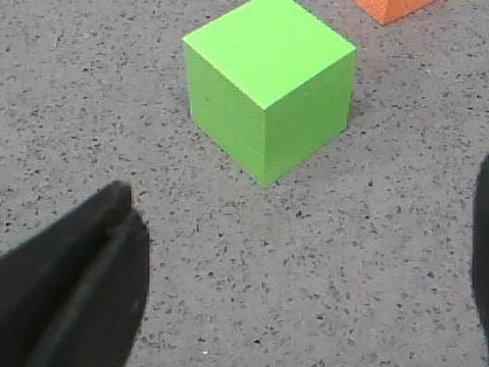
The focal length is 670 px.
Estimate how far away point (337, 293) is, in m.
0.303
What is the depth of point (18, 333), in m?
0.075
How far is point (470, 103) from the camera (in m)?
0.386
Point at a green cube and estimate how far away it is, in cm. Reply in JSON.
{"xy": [271, 73], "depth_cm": 30.8}
